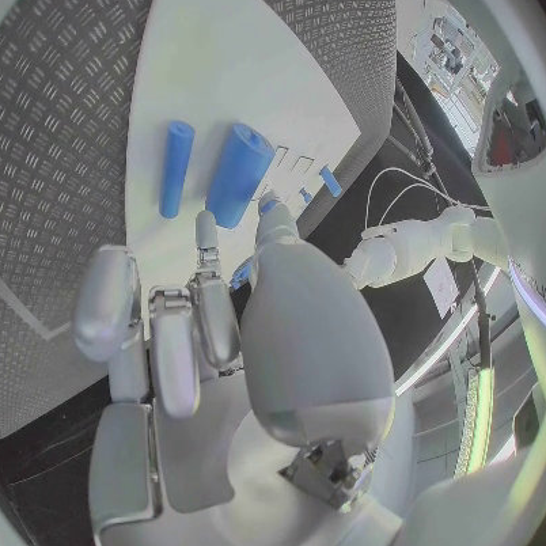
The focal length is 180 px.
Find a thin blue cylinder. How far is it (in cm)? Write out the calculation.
Pixel: (177, 166)
Endpoints: (168, 218), (182, 122)
Size in the image = sqrt((182 - 168)**2 + (218 - 122)**2) = 97 px
Actual size ~ 4.9 cm
Depth = focal length * actual size / size in the image = 180 * 4.9 / 97 = 9.1 cm
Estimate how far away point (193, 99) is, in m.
0.080
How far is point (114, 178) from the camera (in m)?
0.084
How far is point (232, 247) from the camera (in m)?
0.279
